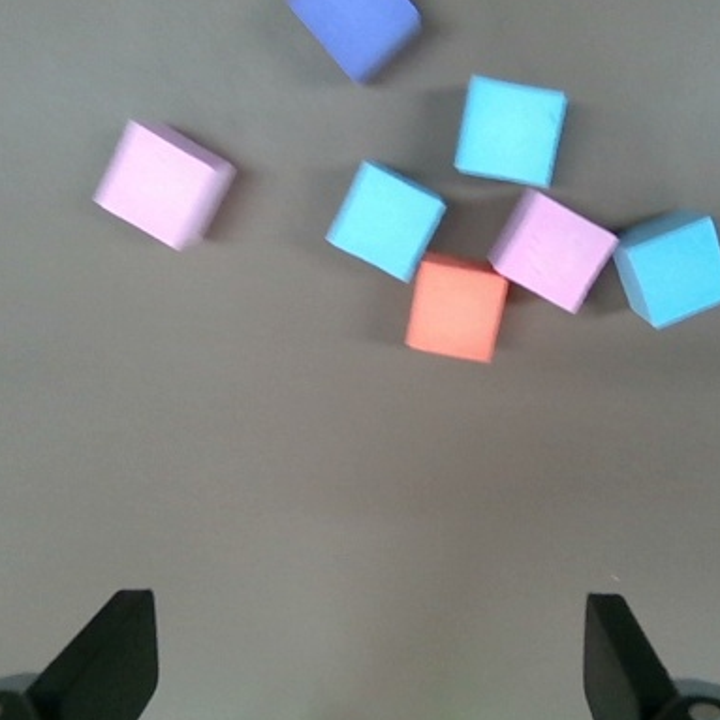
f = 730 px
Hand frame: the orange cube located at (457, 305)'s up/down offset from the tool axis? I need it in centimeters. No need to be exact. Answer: up: 7 centimeters
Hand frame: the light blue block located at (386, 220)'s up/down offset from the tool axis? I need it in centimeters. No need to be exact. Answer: up: 13 centimeters
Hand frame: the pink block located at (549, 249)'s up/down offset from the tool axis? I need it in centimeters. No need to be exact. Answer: up: 11 centimeters
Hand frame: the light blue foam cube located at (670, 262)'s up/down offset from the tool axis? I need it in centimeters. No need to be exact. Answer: up: 10 centimeters
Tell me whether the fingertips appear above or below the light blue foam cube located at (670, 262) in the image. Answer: below
